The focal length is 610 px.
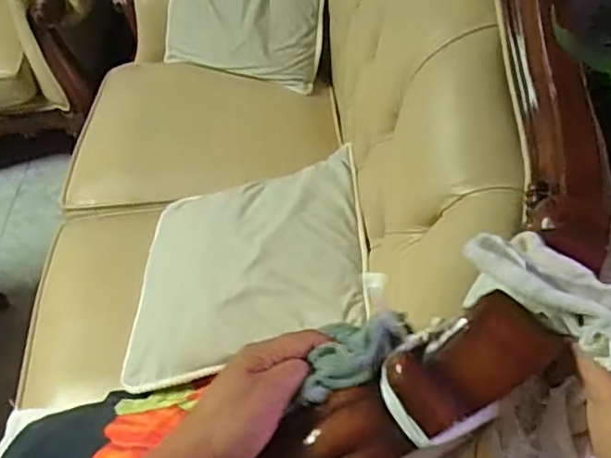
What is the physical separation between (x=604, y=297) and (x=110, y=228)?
1074 millimetres

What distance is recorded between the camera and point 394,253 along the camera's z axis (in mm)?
793

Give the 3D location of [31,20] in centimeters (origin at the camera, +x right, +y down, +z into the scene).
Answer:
(-81.8, -62.1, 186.1)

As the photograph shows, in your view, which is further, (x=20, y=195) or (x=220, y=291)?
(x=20, y=195)

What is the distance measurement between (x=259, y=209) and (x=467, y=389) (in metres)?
0.780

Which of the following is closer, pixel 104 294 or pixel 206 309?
pixel 206 309

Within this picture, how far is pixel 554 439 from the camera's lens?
424 mm

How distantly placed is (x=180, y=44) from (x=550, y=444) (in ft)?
4.971

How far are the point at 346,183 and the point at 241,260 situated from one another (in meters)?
0.246

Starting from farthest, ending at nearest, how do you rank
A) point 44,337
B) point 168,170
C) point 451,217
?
1. point 168,170
2. point 44,337
3. point 451,217

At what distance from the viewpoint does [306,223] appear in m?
1.084

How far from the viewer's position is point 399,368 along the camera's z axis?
39.2 cm

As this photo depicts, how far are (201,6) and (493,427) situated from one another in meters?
1.429

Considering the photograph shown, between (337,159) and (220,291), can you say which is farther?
(337,159)

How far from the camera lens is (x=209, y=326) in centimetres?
101.7

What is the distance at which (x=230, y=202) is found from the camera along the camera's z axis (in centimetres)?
117.8

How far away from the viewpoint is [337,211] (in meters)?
1.095

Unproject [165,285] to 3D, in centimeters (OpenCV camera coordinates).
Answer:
(-25.1, 10.1, 111.1)

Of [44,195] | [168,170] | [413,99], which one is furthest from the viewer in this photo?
[44,195]

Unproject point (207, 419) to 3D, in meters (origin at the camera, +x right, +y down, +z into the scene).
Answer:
(-0.060, 0.116, 0.378)

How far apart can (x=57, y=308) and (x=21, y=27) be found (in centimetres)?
108.0

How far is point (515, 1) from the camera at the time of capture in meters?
0.717

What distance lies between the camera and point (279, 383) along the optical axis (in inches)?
15.60
